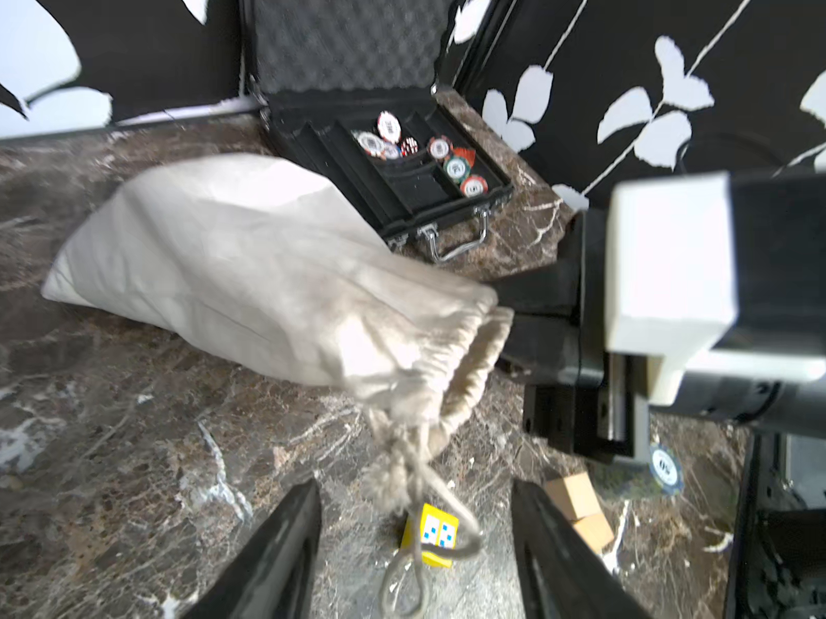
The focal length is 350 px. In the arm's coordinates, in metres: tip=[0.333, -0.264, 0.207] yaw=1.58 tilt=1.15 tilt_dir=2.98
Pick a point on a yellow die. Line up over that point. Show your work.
Yellow die: at (438, 525)
Where the gripper would land: (316, 547)
Error right in the image ≈ 0.084 m
Error up in the image ≈ 0.013 m
Image right, in the arm's axes = (cos(yaw), sin(yaw)) = (cos(1.58), sin(1.58)) = (-0.009, 1.000)
Image up, in the arm's axes = (-sin(yaw), cos(yaw)) = (-1.000, -0.009)
Move = error right × image right + error up × image up = 0.084 × (-0.009, 1.000) + 0.013 × (-1.000, -0.009) = (-0.014, 0.084) m
New position = tip + move = (0.333, -0.264) + (-0.014, 0.084) = (0.319, -0.180) m
Length of the move = √((-0.014)² + 0.084²) = 0.085 m
Lined up already (within 0.02 m)? 0.085 ≥ 0.02, so no
